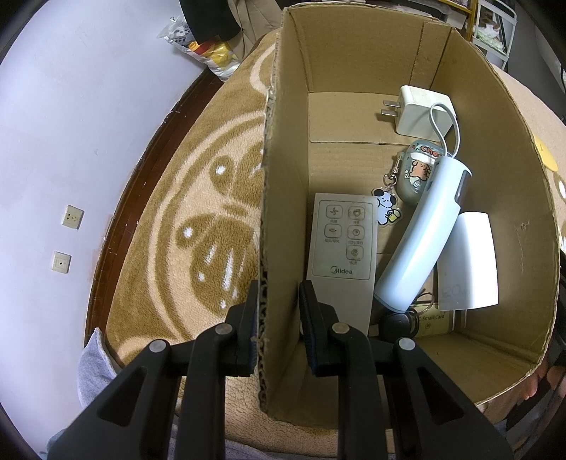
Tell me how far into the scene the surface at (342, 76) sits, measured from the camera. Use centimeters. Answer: Approximately 16.9 centimeters
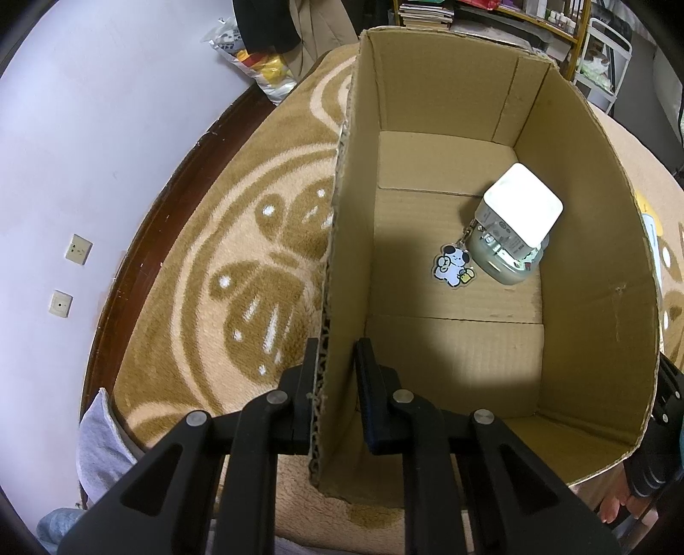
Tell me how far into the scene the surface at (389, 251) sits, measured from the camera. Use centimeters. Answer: Approximately 18.4 centimeters
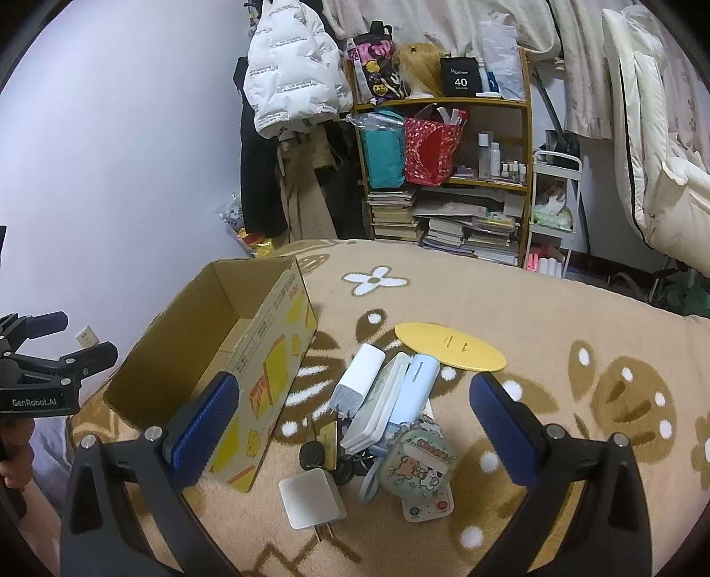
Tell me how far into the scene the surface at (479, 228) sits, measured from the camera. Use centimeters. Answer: Approximately 99.9 centimeters
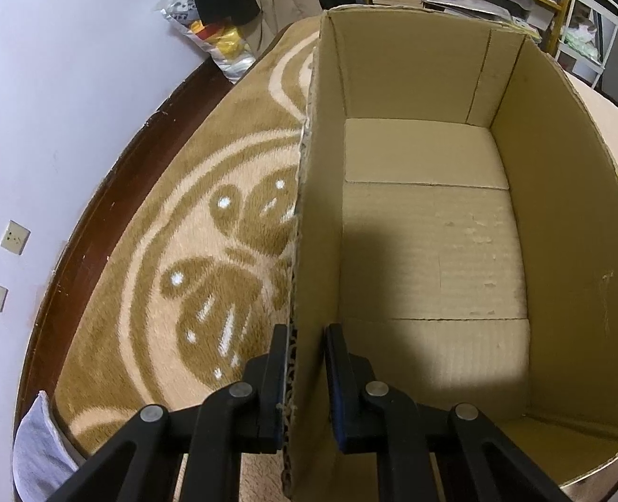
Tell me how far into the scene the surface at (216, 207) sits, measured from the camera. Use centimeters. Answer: Approximately 24.4 centimeters
